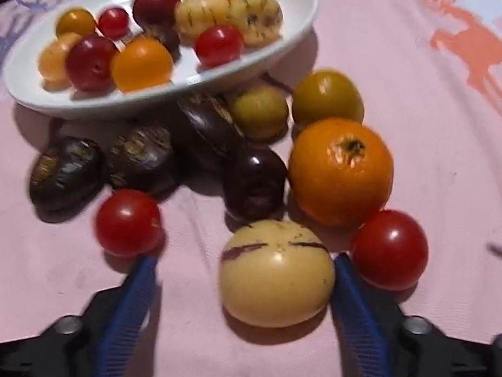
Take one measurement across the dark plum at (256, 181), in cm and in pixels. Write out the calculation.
True span ≈ 2.5 cm
Edges: (222, 178), (285, 185)
Span in the image = sqrt((285 - 222)^2 + (185 - 178)^2) = 63 px
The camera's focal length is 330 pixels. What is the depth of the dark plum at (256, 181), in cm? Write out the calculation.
Depth = focal length * true span / span in the image = 330 * 2.5 / 63 = 13.1 cm
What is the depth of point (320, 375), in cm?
10.1
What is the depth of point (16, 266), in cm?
13.7
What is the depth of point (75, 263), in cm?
13.9
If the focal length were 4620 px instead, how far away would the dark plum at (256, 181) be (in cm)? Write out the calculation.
Depth = focal length * true span / span in the image = 4620 * 2.5 / 63 = 183.3 cm
